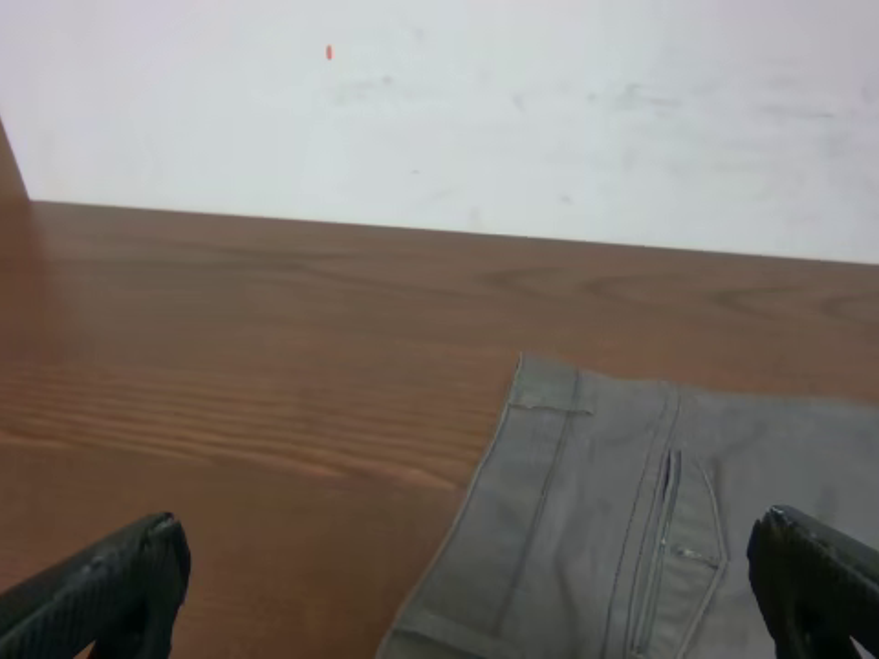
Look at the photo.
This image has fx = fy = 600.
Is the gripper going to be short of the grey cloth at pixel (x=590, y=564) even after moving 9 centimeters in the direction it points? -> Yes
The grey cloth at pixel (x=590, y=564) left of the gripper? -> No
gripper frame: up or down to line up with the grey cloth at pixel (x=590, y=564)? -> Down
